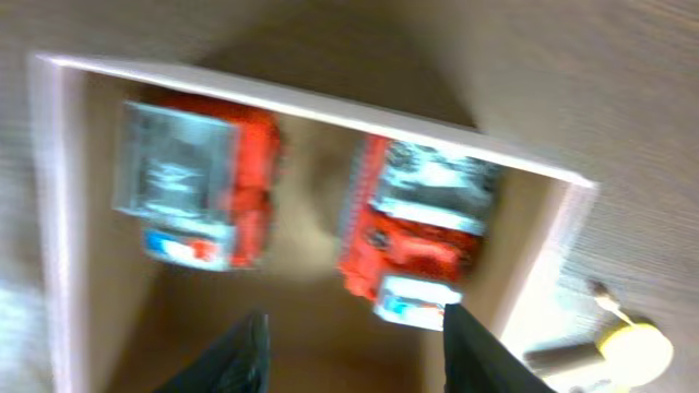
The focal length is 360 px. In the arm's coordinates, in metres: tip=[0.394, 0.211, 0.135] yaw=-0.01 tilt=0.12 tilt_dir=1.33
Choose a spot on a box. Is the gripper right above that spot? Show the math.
Box: at (377, 360)
Going straight down, the gripper lands at: (341, 182)
Offset right in the picture ≈ 0.027 m
Offset up in the picture ≈ -0.143 m
Picture right, in the arm's axes = (cos(yaw), sin(yaw)) = (cos(-0.01), sin(-0.01)) = (1.000, -0.010)
Picture up, in the arm's axes = (-sin(yaw), cos(yaw)) = (0.010, 1.000)
Move = offset right * picture right + offset up * picture up = 0.027 * (1.000, -0.010) + (-0.143) * (0.010, 1.000) = (0.026, -0.143) m
New position = tip + move = (0.394, 0.211) + (0.026, -0.143) = (0.420, 0.068) m
Length of the move = sqrt(0.026^2 + (-0.143)^2) = 0.145 m
Lined up (within 0.02 m)? 0.145 >= 0.02, so no
